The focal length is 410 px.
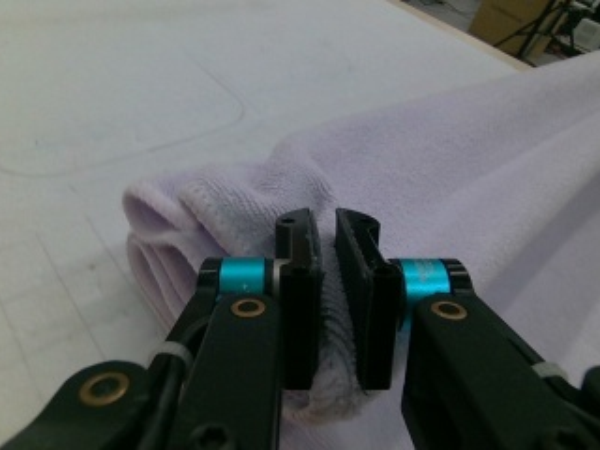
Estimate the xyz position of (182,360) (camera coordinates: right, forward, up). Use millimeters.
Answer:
(-18, 62, -21)

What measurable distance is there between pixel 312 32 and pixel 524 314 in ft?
1.000

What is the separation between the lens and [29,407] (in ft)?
0.381

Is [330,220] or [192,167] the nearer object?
[330,220]

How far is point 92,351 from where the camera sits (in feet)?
0.433

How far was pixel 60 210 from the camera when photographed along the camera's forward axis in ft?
0.554

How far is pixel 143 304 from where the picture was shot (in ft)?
0.487

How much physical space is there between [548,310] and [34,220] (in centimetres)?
23.3

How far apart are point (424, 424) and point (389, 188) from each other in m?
0.093

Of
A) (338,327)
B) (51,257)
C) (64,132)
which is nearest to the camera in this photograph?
(338,327)

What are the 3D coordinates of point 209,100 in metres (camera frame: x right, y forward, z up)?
(-0.058, 0.257, 0.079)

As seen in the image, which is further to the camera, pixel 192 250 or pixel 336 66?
pixel 336 66

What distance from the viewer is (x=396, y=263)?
0.085 meters

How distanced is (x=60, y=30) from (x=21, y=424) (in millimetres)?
269

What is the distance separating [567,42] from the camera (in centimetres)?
264.9

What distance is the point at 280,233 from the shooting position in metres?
0.095

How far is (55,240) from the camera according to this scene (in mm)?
158

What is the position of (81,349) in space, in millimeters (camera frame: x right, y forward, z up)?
(-73, 132, -41)

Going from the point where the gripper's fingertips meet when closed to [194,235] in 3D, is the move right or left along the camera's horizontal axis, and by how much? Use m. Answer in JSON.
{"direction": "left", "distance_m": 0.034}

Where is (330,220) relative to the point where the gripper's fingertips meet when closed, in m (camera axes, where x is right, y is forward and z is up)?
(0.004, 0.005, 0.009)

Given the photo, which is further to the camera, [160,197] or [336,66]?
[336,66]

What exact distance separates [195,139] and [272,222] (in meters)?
0.137

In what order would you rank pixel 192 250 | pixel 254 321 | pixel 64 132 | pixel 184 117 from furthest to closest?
1. pixel 184 117
2. pixel 64 132
3. pixel 192 250
4. pixel 254 321

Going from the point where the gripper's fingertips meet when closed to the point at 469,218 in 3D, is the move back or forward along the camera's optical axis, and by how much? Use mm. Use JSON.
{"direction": "forward", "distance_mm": 31}

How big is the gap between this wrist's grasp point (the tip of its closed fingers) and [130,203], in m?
0.060

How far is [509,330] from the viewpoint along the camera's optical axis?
70 mm

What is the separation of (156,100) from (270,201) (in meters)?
0.169
